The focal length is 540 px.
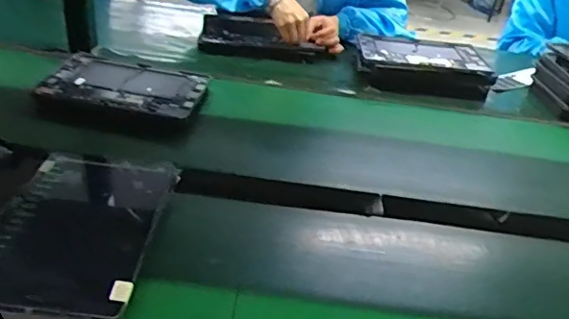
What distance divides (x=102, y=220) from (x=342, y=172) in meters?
0.375

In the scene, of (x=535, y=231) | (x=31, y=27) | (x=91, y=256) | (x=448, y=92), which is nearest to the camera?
(x=91, y=256)

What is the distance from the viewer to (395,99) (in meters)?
1.010

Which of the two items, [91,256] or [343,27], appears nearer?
[91,256]

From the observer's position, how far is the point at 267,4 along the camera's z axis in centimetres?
106.4

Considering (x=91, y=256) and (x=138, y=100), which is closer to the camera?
(x=91, y=256)

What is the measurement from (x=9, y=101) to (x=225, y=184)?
39.9cm

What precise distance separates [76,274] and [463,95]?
2.564 feet

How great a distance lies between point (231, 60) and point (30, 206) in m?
0.534

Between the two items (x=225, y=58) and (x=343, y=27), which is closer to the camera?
(x=225, y=58)

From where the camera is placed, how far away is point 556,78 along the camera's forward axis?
105.5cm

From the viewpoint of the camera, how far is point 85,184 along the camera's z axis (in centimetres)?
67.2

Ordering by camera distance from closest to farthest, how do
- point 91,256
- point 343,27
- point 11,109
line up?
point 91,256 → point 11,109 → point 343,27

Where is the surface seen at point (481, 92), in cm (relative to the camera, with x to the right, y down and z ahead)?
(38.2, -13.0, 103.9)

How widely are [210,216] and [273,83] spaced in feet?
1.296

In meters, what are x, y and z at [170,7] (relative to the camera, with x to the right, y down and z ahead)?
(-0.268, -0.359, 1.261)

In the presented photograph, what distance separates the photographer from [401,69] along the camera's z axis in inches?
40.12

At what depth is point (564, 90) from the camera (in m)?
1.006

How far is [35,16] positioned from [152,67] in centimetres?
56.5

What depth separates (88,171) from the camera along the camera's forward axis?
68.9 cm

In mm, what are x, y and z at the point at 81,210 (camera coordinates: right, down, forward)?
(-240, 61, 632)

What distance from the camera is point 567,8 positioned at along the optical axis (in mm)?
1377

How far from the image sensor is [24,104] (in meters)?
0.846
